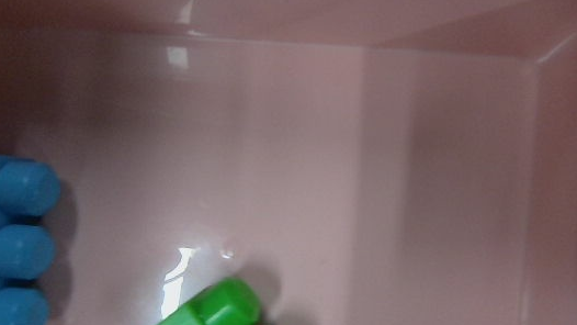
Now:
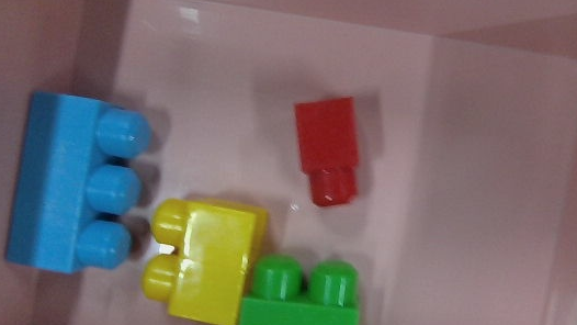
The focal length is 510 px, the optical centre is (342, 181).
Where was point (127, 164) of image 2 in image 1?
[41, 220]
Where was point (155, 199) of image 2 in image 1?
[74, 256]
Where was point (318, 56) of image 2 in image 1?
[240, 82]
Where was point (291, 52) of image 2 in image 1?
[210, 80]
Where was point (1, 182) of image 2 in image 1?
out of view
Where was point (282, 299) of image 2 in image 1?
out of view
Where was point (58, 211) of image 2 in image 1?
out of view
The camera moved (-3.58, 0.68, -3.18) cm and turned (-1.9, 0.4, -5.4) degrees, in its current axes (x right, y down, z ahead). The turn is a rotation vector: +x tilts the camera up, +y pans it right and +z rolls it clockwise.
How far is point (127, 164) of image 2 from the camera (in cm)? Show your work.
In image 1: (41, 220)
Lens distortion: small
Corrected for the turn = (41, 220) rotated by (1.9, -0.4, 5.4) degrees = (35, 174)
Shift in x = 35 − 127 = -92 px
Pixels from centre = 35 − 342 = -307 px
Depth = (focal length × move right − pixels from centre × move ahead) ÷ shift = (510 × (-3.58) − (-307) × (-3.18)) ÷ (-92) = (-1825.8 − 976.26) ÷ (-92) = -2802.06 ÷ (-92) = 30.5 cm
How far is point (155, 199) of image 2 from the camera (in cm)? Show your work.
In image 1: (74, 256)
Lens distortion: small
Corrected for the turn = (74, 256) rotated by (1.9, -0.4, 5.4) degrees = (65, 213)
Shift in x = 65 − 155 = -90 px
Pixels from centre = 65 − 342 = -277 px
Depth = (focal length × move right − pixels from centre × move ahead) ÷ shift = (510 × (-3.58) − (-277) × (-3.18)) ÷ (-90) = (-1825.8 − 880.86) ÷ (-90) = -2706.66 ÷ (-90) = 30.1 cm
